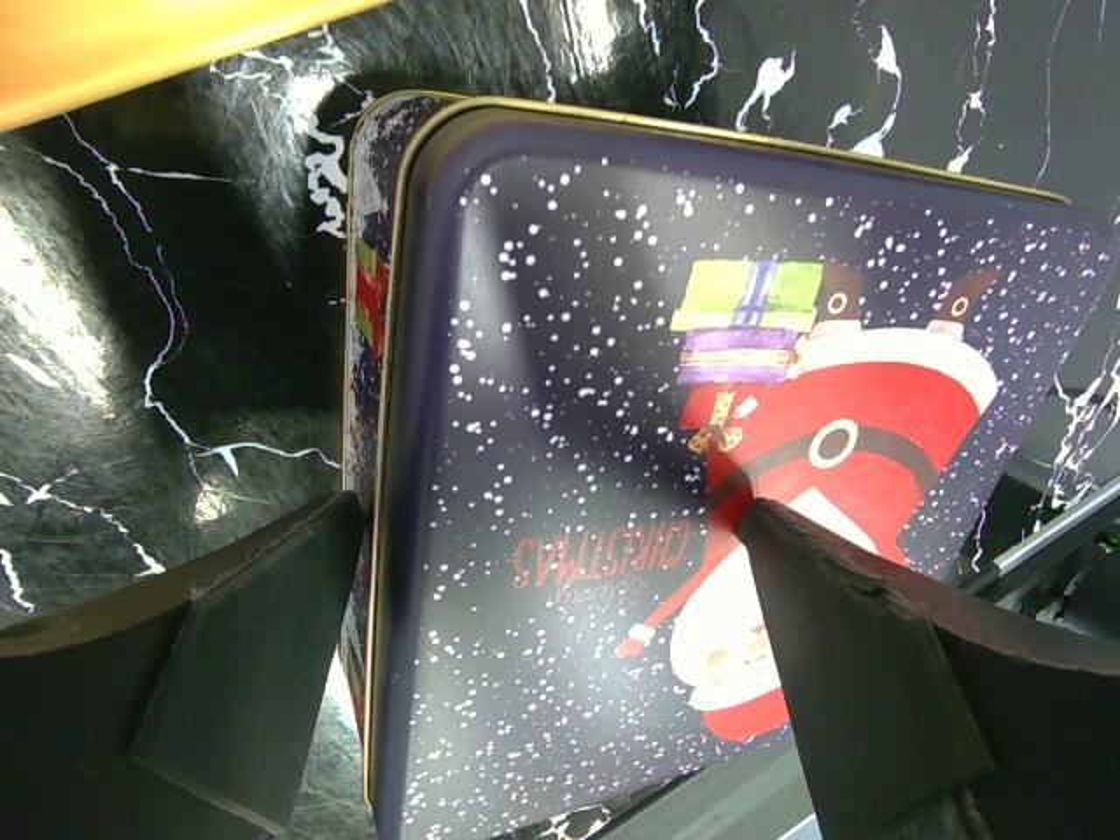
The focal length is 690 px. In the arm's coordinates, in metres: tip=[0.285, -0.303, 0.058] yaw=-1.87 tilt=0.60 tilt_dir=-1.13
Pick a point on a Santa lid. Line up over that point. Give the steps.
Santa lid: pixel (700, 455)
Going straight down, the gripper lands at: (553, 514)
Gap right in the image ≈ 0.023 m
Gap up in the image ≈ 0.018 m
Image right, in the arm's axes = (cos(yaw), sin(yaw)) = (cos(-1.87), sin(-1.87)) = (-0.295, -0.956)
Image up, in the arm's axes = (-sin(yaw), cos(yaw)) = (0.956, -0.295)
Move = gap right × image right + gap up × image up = 0.023 × (-0.295, -0.956) + 0.018 × (0.956, -0.295) = (0.010, -0.027) m
New position = tip + move = (0.285, -0.303) + (0.010, -0.027) = (0.295, -0.330) m
Length of the move = √(0.010² + (-0.027)²) = 0.029 m
Lined up before the move (within 0.02 m)? 0.029 ≥ 0.02, so no
